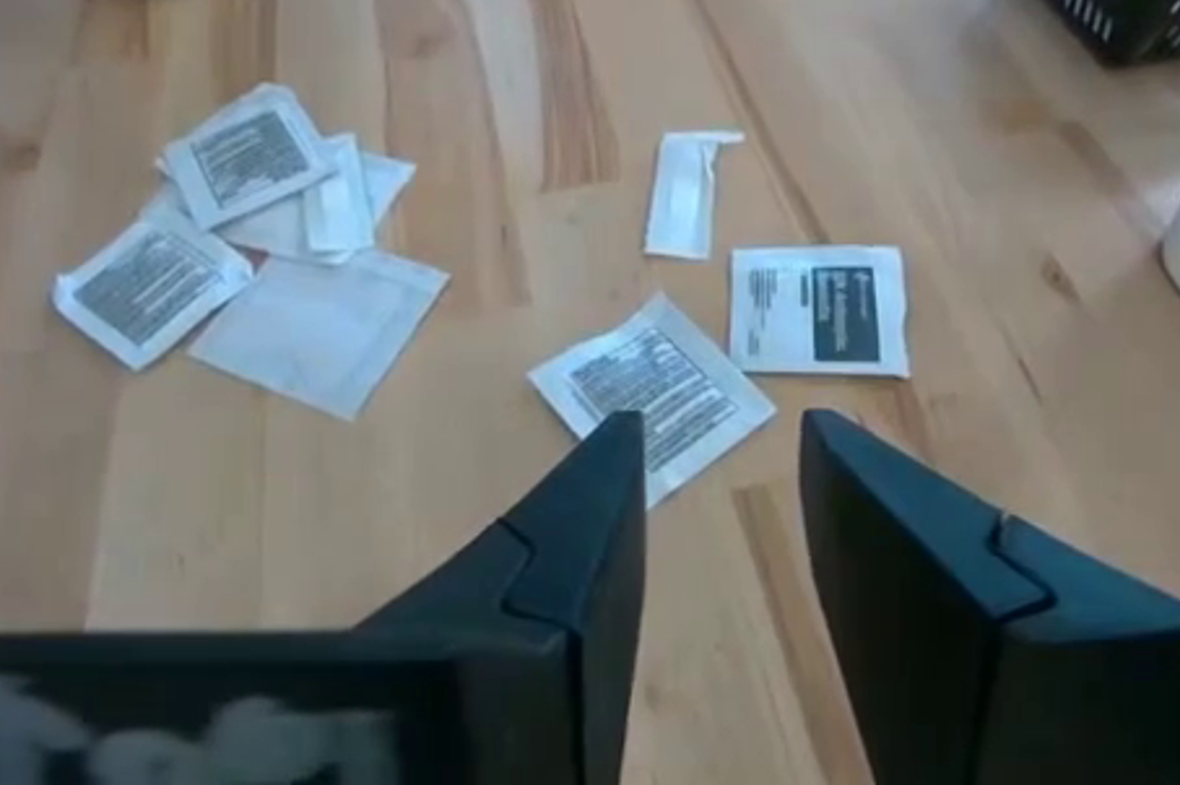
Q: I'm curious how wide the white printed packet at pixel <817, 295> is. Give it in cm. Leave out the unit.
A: 5.6
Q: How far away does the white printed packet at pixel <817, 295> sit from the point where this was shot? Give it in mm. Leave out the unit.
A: 278
